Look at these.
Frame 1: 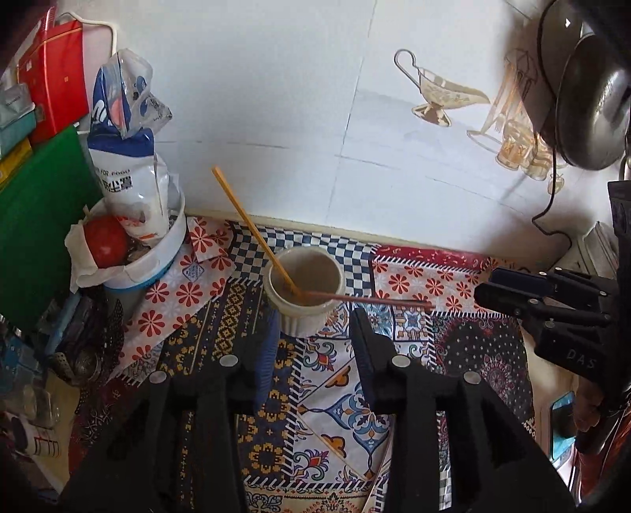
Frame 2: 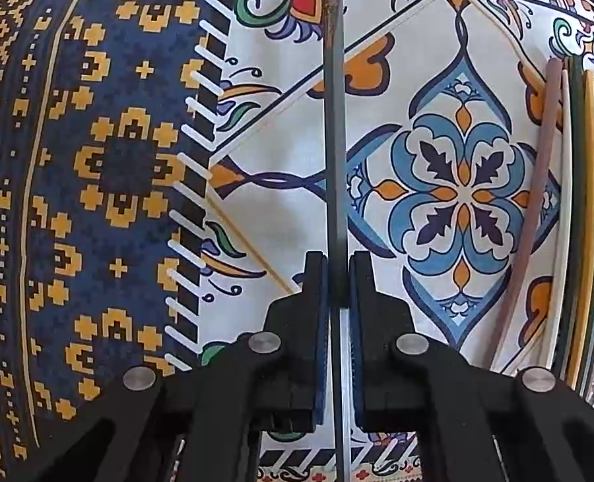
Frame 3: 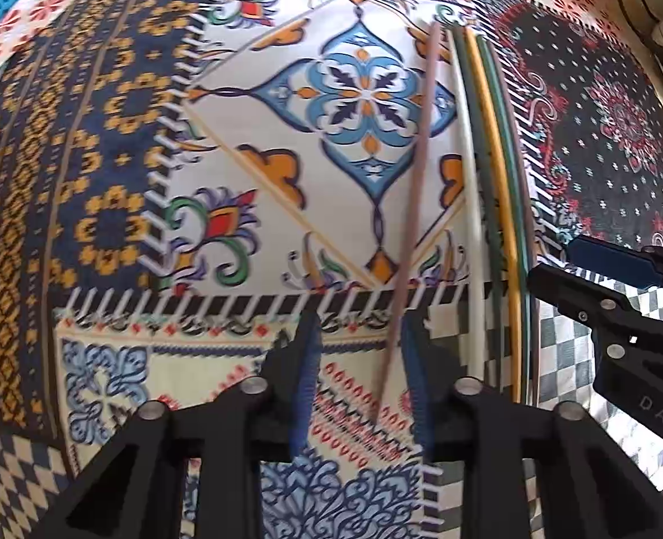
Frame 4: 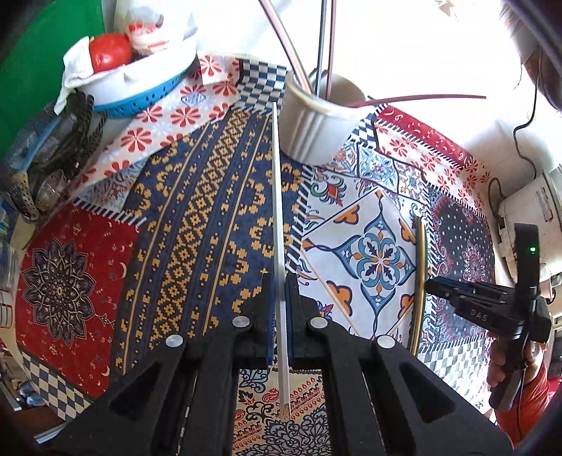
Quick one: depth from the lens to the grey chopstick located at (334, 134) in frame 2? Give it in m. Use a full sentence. Looking through the camera, the grey chopstick located at (334, 134) in frame 2 is about 0.115 metres away.
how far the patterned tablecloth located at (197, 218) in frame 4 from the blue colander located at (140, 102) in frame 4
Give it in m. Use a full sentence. In the real scene, the patterned tablecloth located at (197, 218) in frame 4 and the blue colander located at (140, 102) in frame 4 are separated by 0.183 metres, point to point.
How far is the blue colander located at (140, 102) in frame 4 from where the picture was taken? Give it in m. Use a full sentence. The depth of the blue colander located at (140, 102) in frame 4 is 0.202 metres.
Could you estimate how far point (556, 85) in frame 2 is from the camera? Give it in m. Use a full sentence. The z-distance from the camera to point (556, 85) in frame 2 is 0.152 metres.
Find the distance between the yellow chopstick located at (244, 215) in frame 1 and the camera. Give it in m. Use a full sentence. The yellow chopstick located at (244, 215) in frame 1 has a depth from the camera of 0.239 metres.
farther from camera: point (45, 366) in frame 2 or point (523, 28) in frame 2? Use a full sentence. When point (45, 366) in frame 2 and point (523, 28) in frame 2 are compared by camera distance, the farther is point (523, 28) in frame 2.
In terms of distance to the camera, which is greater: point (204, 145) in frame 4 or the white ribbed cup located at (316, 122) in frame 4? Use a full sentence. Between point (204, 145) in frame 4 and the white ribbed cup located at (316, 122) in frame 4, the one lying at greater depth is point (204, 145) in frame 4.
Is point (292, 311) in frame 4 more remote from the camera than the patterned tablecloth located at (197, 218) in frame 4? No
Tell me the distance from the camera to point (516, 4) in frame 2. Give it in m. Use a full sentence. Measured from the camera, point (516, 4) in frame 2 is 0.152 metres away.
